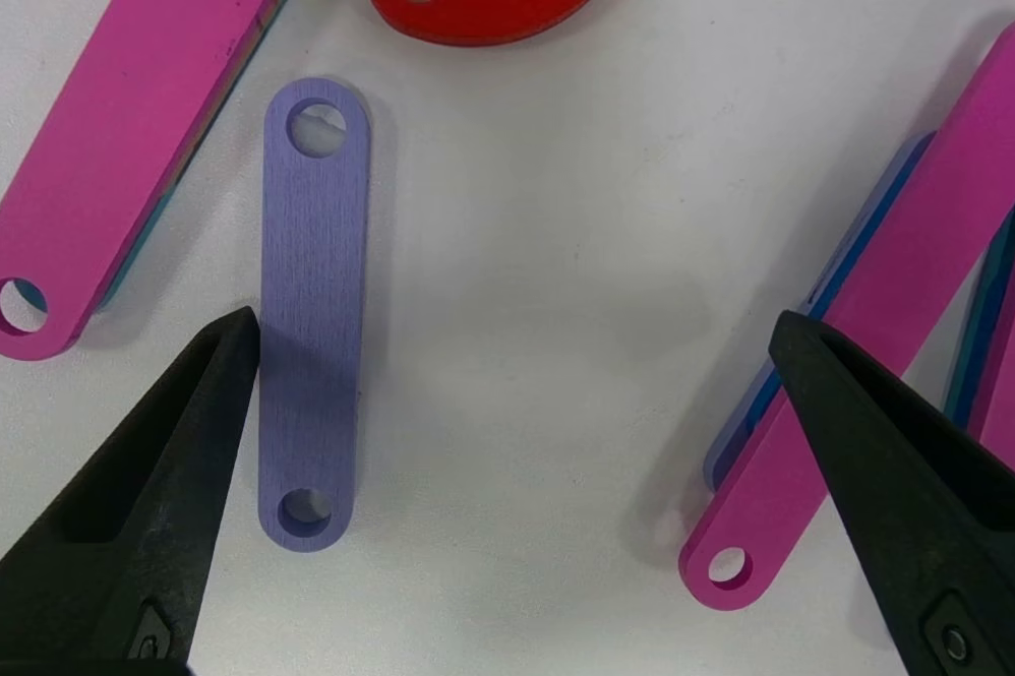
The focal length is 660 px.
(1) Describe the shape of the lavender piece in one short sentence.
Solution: It is a long, flat bar with rounded ends and a round hole near each end.
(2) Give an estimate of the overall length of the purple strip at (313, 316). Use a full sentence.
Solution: The real-world length of the purple strip at (313, 316) comes to approximately 0.088 metres.
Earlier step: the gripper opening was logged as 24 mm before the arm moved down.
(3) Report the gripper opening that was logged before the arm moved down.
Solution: 24 mm
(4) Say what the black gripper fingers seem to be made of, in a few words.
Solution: Probably black plastic
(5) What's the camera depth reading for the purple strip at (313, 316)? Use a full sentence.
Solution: Seen from the camera, the purple strip at (313, 316) lies at a depth of 0.120 metres.
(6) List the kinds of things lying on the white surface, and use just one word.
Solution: Strips
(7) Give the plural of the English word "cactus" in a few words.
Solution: Cacti or cactuses
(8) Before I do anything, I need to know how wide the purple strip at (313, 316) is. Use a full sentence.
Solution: Measured across, the purple strip at (313, 316) comes to 0.018 metres.
